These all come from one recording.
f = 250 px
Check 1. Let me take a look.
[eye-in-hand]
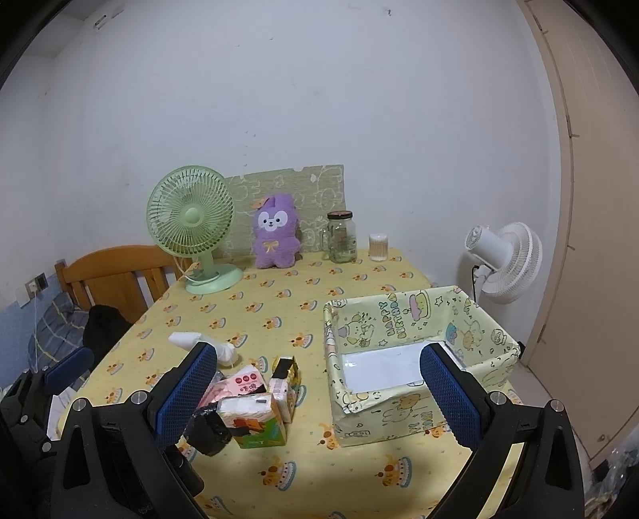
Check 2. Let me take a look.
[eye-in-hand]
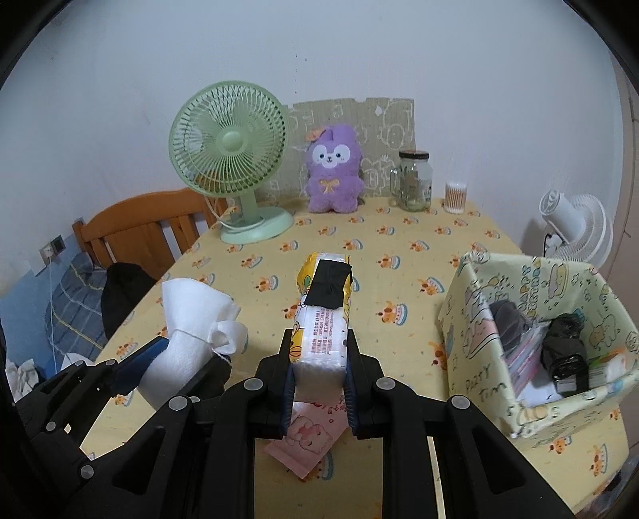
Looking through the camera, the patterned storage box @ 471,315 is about 5.9in away.
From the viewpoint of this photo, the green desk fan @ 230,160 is 14.4in away.
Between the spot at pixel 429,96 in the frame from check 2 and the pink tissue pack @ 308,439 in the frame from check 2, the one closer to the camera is the pink tissue pack @ 308,439 in the frame from check 2.
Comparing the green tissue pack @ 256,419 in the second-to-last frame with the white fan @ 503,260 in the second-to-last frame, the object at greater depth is the white fan.
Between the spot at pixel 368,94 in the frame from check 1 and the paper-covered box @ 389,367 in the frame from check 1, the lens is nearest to the paper-covered box @ 389,367 in the frame from check 1.
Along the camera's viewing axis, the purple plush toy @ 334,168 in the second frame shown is 20.8in out.
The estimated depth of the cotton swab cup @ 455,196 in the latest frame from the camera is 19.7in.
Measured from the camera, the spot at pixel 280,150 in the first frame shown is 27.3in away.
